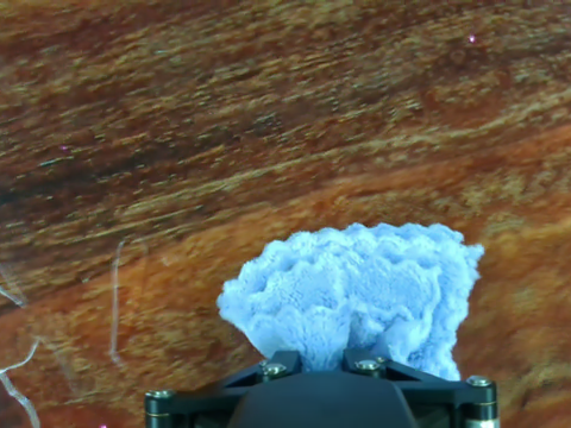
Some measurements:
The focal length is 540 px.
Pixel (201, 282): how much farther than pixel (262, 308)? 10cm
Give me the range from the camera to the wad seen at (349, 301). 18cm
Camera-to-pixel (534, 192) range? 27cm
